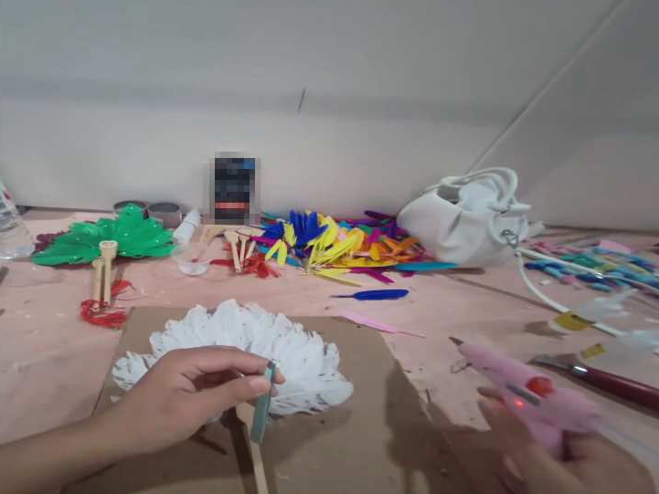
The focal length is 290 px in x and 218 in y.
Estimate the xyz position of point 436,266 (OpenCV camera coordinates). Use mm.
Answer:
(171, 48, 598)

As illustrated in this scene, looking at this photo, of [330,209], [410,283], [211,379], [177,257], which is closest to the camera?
[211,379]

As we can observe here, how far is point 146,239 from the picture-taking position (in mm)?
431

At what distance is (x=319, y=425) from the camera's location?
26.2 cm

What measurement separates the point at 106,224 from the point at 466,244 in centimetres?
61.9

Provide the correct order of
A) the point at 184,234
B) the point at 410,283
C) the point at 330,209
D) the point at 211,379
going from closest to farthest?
the point at 211,379 → the point at 184,234 → the point at 410,283 → the point at 330,209

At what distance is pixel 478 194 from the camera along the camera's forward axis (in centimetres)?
64.5

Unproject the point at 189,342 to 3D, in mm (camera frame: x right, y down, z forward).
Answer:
(-149, 141, 285)

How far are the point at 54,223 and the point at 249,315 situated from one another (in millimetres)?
465

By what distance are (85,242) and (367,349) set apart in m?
0.460

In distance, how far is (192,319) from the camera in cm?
32.0

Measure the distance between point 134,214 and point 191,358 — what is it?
429 millimetres

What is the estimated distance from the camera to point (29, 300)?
10.74 inches

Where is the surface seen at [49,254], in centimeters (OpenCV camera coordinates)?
(-42.7, 0.9, 34.6)

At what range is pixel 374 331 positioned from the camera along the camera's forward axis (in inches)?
16.04

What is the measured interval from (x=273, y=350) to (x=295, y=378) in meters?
0.042

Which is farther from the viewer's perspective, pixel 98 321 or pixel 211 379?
pixel 98 321

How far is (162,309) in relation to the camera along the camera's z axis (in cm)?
32.8

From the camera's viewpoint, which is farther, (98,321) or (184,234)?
(184,234)

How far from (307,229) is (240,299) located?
26.4 cm

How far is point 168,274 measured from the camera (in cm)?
39.4

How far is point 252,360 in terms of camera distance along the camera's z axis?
19.7cm
